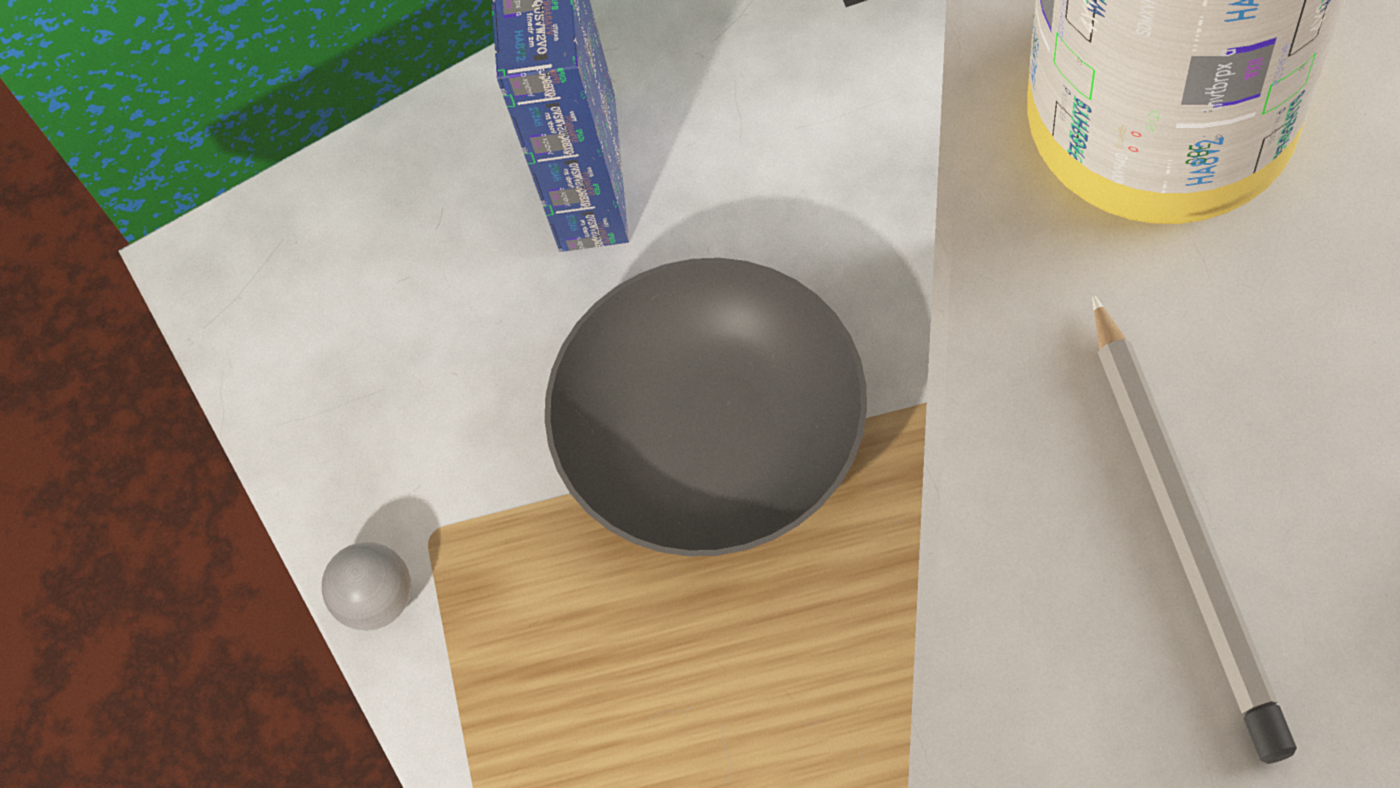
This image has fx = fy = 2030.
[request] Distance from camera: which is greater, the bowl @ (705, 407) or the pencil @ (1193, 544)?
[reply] The bowl
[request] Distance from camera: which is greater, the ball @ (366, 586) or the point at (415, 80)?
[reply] The point at (415, 80)
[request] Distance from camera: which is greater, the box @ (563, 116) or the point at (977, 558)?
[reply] The box @ (563, 116)
